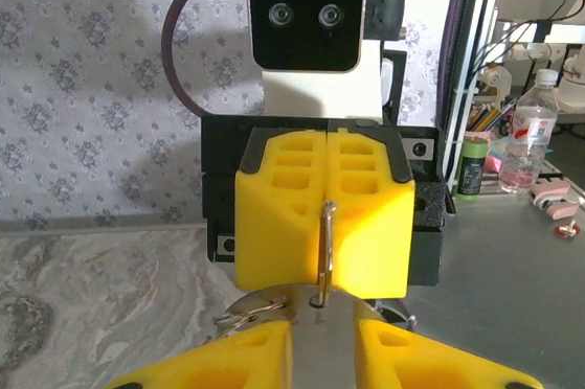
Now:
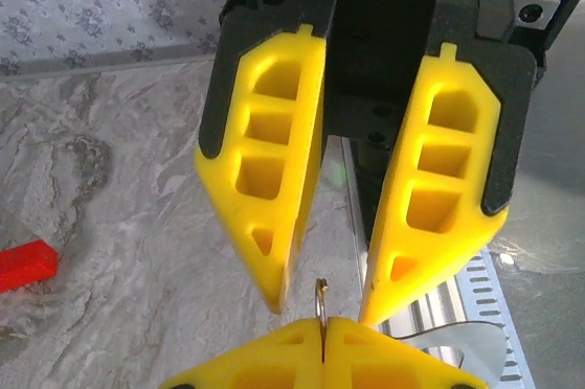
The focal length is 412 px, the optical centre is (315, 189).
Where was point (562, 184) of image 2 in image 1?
[493, 358]
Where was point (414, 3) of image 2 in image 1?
moved
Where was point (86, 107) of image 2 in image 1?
[37, 268]
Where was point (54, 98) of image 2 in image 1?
[6, 258]
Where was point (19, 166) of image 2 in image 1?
out of view
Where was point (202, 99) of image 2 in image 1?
[157, 266]
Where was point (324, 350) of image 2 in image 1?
on the gripper
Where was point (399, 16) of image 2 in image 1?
moved
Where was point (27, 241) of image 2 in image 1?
out of view
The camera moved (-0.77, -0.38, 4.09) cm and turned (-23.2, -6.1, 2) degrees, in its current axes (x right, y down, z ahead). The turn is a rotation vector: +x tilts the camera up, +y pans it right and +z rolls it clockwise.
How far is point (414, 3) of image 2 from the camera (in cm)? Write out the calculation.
In image 1: it moved, so can't triangulate
Depth: about 10.9 cm
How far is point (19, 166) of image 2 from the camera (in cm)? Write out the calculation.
In image 1: out of view, so can't triangulate
Depth: about 51.4 cm
